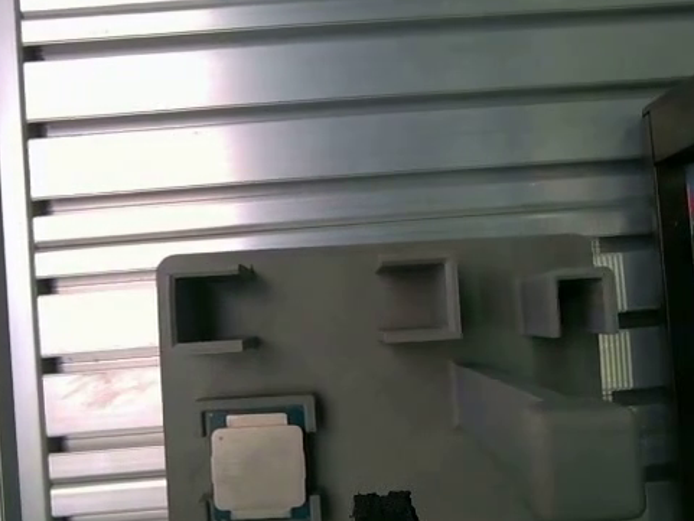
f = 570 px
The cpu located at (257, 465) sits 10in from the camera.
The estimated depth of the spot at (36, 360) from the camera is 11in.
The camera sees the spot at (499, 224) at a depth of 12in.
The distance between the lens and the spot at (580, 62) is 12in.
